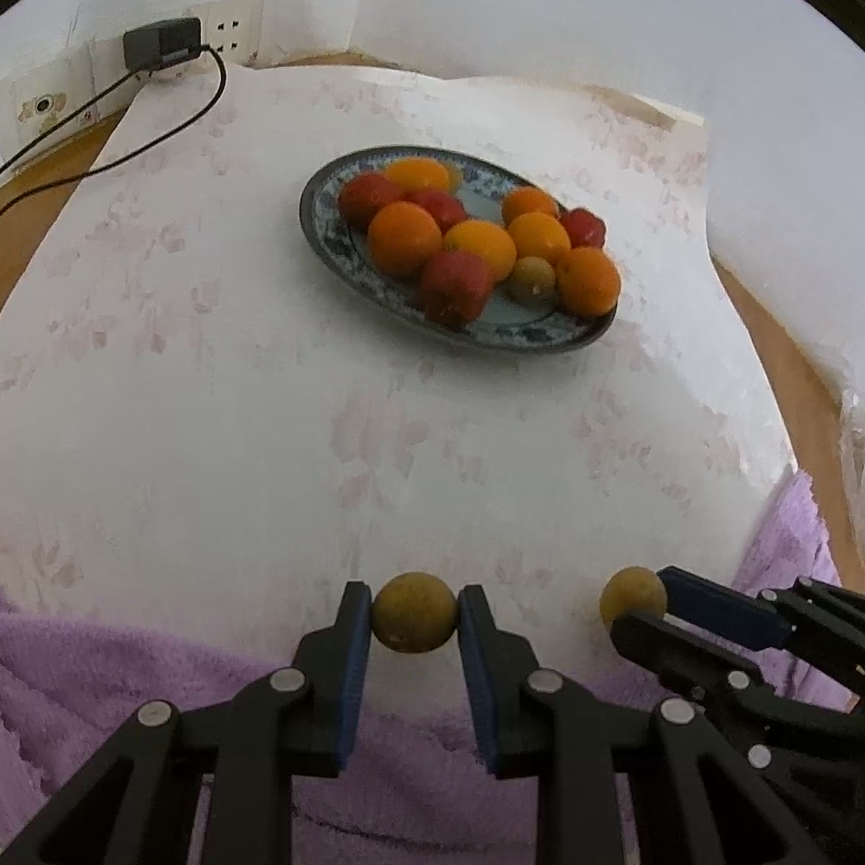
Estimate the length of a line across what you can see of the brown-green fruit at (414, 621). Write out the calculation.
Physical size ≈ 2.2 cm
Endpoints: (414, 572), (414, 653)
Apparent size = 653 - 572 = 81 px
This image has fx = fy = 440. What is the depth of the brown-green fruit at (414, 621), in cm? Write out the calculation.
Distance = focal length * physical size / apparent size = 440 * 2.2 / 81 = 12.0 cm
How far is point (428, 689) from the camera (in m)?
0.135
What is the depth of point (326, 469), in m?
0.155
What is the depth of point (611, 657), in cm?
15.3
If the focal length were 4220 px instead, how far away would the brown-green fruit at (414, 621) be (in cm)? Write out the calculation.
Distance = focal length * physical size / apparent size = 4220 * 2.2 / 81 = 114.6 cm
